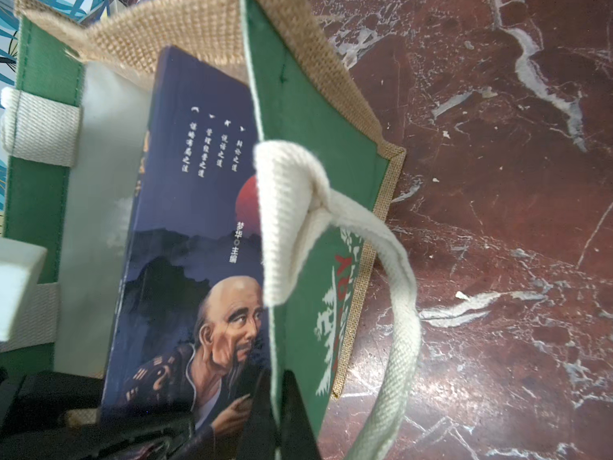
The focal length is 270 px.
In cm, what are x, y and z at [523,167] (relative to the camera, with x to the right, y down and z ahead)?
(18.0, -4.9, 25.2)

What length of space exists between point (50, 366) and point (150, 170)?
188 millimetres

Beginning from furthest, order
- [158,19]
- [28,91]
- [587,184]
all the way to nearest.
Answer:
[587,184] → [28,91] → [158,19]

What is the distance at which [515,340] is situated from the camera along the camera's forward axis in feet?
0.818

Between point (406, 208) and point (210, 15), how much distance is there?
0.240 meters

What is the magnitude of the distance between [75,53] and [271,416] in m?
0.211

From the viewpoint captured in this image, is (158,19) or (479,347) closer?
(158,19)

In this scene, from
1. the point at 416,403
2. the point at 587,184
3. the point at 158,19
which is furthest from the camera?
the point at 416,403

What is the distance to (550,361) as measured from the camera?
24.1 cm

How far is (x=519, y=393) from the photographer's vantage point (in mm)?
247

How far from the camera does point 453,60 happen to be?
0.274 meters

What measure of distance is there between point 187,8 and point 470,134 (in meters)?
0.259

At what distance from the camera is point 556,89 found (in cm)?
24.6

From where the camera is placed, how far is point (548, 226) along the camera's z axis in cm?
24.5

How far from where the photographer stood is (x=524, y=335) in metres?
0.247

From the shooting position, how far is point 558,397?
9.37 inches

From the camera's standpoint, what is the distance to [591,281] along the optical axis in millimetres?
234

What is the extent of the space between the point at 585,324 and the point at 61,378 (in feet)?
1.167

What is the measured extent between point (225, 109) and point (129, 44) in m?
0.064

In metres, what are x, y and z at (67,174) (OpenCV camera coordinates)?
(-0.163, -0.035, 0.167)

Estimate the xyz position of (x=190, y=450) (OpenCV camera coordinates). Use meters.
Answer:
(-0.059, 0.103, 0.131)

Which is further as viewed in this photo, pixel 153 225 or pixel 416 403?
pixel 416 403

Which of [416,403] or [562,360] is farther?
[416,403]
